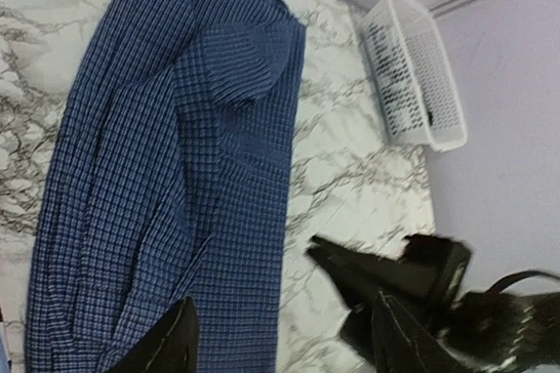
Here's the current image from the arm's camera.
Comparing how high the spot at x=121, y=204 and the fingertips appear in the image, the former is higher.
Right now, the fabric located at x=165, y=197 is 0.263 m from the gripper tips.
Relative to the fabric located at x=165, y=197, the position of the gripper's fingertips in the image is lower.
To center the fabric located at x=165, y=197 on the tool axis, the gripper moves 0.118 m left and 0.104 m down.
